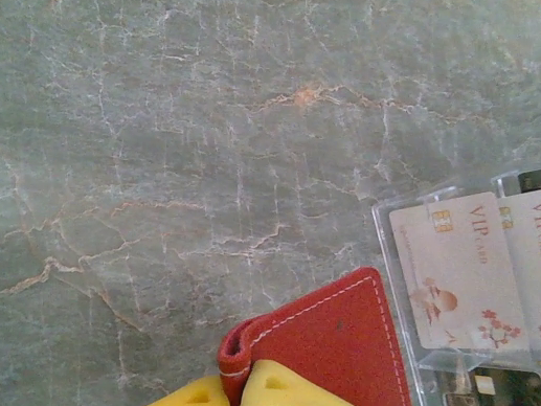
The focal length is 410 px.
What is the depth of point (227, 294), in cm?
19.0
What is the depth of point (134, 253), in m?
0.170
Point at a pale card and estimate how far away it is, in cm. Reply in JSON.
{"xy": [451, 241], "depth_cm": 22.4}
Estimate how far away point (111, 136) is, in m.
0.169
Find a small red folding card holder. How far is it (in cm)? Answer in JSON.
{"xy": [333, 335], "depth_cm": 11.8}
